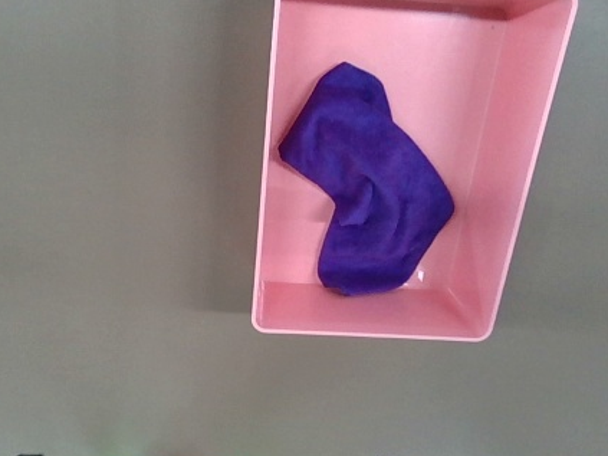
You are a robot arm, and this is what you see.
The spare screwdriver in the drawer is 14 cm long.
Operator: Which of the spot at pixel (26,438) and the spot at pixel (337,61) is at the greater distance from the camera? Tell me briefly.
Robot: The spot at pixel (26,438), by depth.
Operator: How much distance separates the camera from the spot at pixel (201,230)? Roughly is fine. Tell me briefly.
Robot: About 60cm.
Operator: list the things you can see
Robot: pink bin, purple cloth, grey surface
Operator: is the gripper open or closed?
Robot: can't tell, no gripper jaws clearly in view
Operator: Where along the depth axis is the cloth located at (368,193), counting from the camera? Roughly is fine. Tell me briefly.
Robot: Depth: 57cm.
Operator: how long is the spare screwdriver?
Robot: 14 cm
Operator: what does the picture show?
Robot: A crumpled purple cloth lies inside a pink rectangular plastic bin on a plain grey surface.
